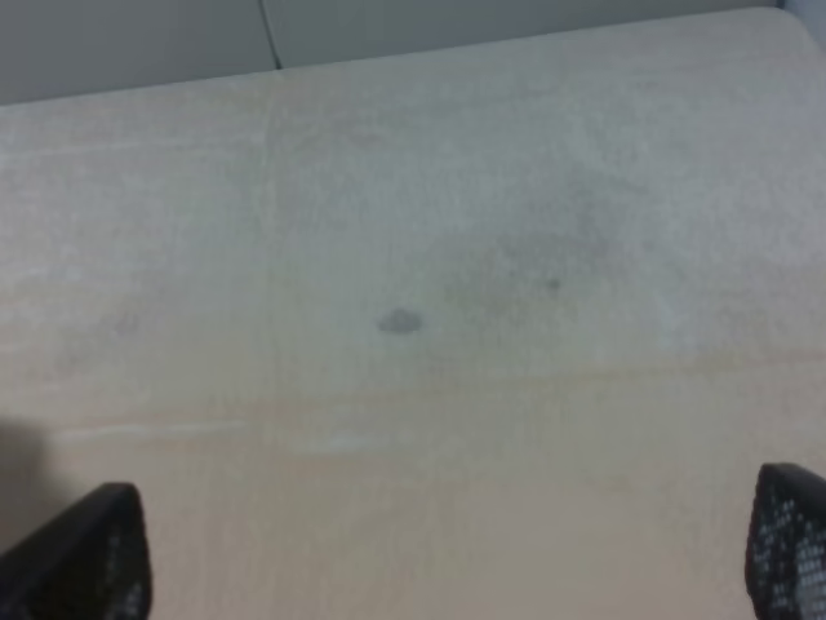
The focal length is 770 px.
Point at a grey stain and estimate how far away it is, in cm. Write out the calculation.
Pixel: (399, 322)
Endpoints: (380, 320), (421, 320)
Apparent span = 421 - 380 = 41 px
Actual span ≈ 2.5 cm
Distance = focal length · actual span / apparent span = 770 · 2.5 / 41 = 47.0 cm
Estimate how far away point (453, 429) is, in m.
0.41
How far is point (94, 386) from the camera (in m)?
0.46
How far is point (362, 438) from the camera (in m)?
0.41
